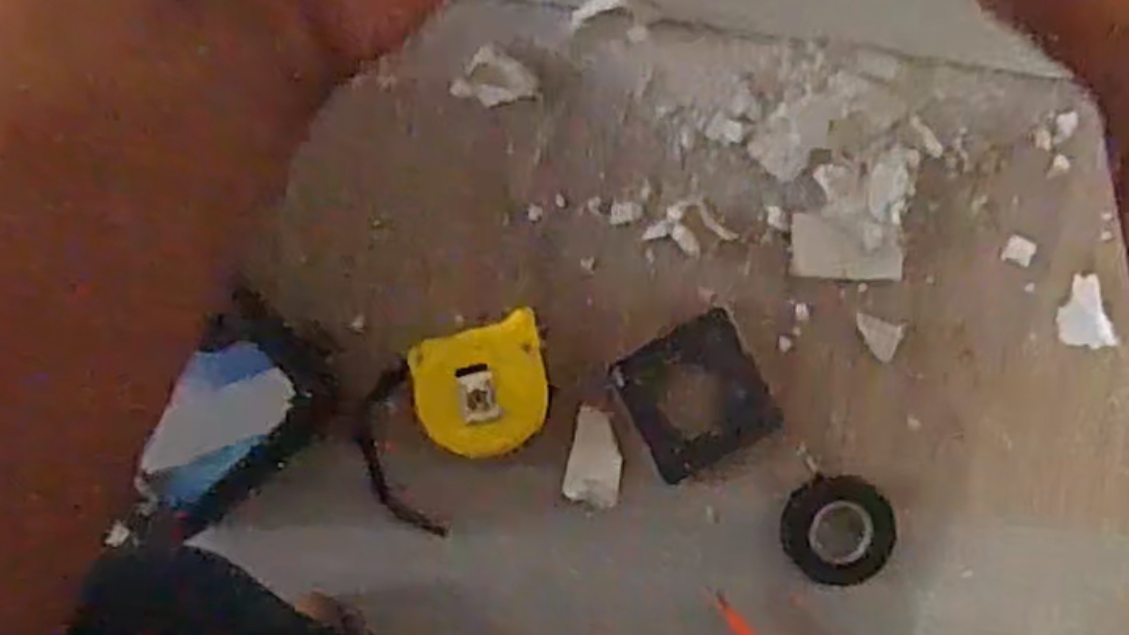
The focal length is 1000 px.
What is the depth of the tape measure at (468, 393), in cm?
59.0
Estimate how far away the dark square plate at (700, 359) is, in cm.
61.9
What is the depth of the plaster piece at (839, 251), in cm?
60.8
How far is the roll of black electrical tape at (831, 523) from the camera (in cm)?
62.1
